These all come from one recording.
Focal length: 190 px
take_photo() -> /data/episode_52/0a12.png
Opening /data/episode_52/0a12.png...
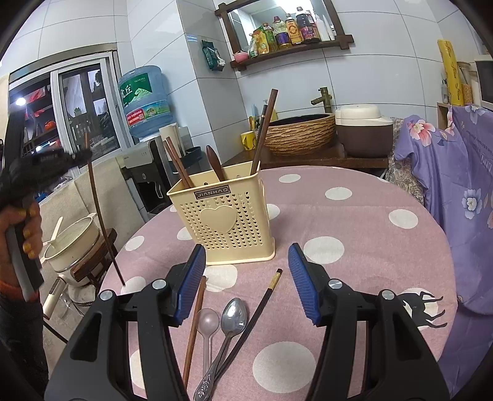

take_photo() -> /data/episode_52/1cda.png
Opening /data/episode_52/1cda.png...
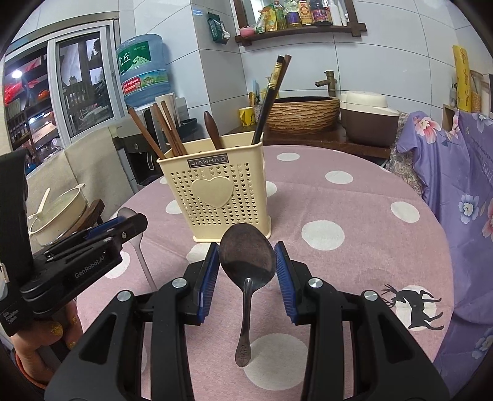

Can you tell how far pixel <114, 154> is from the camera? Estimated at 87.2 centimetres.
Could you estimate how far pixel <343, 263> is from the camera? Depth: 22.6 centimetres.
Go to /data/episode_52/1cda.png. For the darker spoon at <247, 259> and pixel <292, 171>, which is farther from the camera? Pixel <292, 171> is further.
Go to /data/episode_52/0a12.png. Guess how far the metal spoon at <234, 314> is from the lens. About 21.5 centimetres from the camera.
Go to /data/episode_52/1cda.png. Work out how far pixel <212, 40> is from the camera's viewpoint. 72.4 centimetres, roughly.
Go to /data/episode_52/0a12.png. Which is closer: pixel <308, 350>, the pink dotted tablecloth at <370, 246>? Pixel <308, 350> is the nearer one.
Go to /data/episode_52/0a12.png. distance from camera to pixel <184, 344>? I'd estimate 19.2 centimetres.
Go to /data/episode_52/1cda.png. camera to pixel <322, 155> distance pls Its depth is about 53.4 centimetres.
